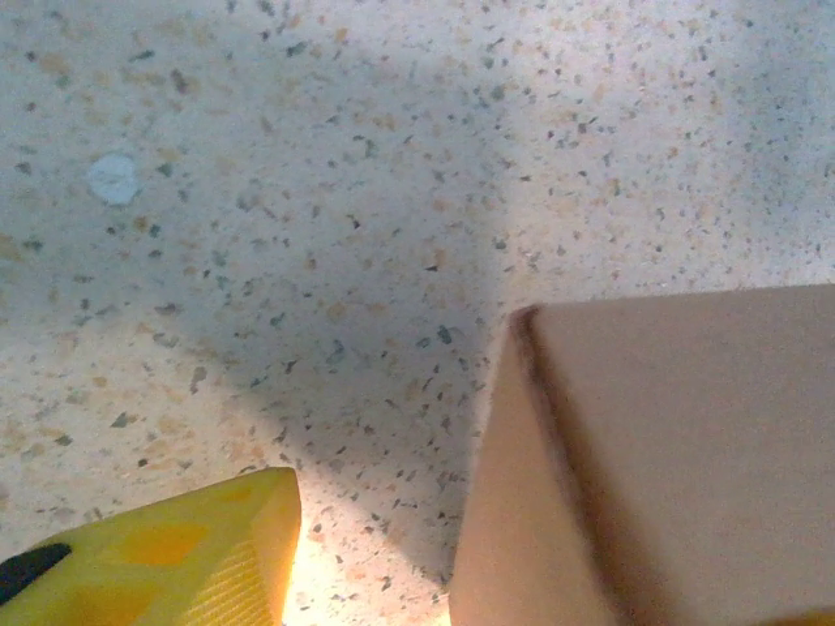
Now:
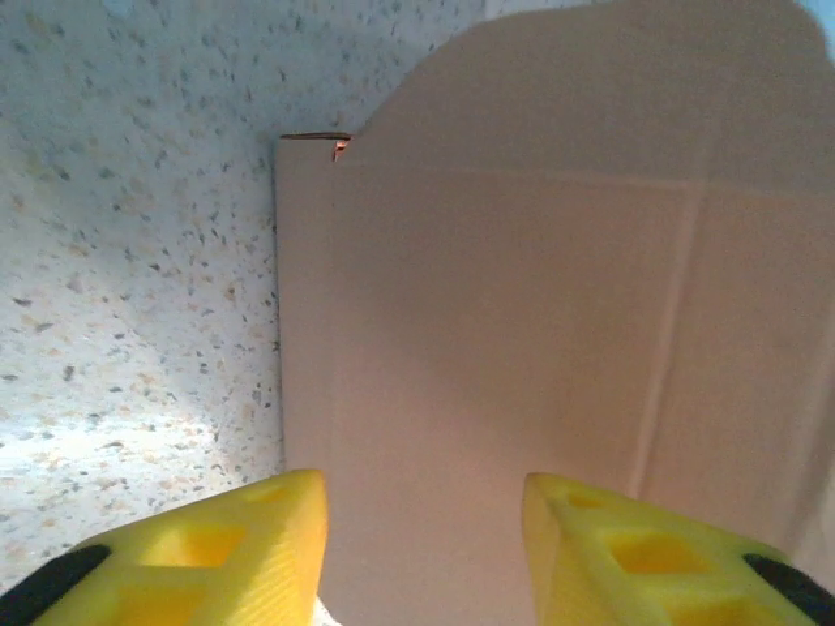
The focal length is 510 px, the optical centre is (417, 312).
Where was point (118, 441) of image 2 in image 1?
out of view
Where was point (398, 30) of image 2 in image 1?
[504, 123]
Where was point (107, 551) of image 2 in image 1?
on the gripper
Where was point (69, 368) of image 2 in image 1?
out of view
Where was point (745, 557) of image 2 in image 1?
on the gripper
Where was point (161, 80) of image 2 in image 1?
[186, 273]
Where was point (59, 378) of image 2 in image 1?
out of view
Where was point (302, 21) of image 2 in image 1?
[373, 144]
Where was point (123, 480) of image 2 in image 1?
out of view
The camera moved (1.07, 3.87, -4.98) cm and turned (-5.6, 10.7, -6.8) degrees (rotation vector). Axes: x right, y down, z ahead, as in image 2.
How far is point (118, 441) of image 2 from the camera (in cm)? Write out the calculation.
Same point in image 1: out of view, so can't triangulate
Estimated depth ≈ 14.7 cm
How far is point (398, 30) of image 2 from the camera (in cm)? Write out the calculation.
Same point in image 1: (504, 123)
Lens distortion: small
With the camera's turn undone = (504, 123) rotated by (5.6, -10.7, 6.8) degrees = (435, 75)
Disparity in y = 75 - 30 = 45 px
Pixels from centre = 75 - 312 = -237 px
Depth = (focal length · move down - pixels from centre · move ahead) / disparity = (510 · 3.87 - (-237) · (-4.98)) / 45 = (1973.7 - 1180.26) / 45 = 793.44 / 45 = 17.6 cm
